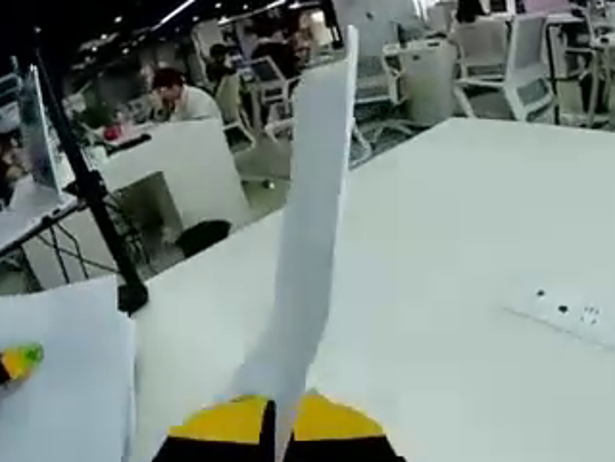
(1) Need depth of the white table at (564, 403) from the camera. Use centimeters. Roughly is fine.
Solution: 25cm
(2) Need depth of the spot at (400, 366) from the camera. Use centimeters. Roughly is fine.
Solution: 34cm
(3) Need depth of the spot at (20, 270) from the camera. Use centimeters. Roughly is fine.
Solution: 292cm
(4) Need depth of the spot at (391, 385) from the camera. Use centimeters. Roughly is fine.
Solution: 33cm
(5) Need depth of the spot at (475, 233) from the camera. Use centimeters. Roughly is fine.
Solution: 50cm
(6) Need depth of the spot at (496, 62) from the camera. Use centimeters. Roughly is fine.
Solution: 296cm
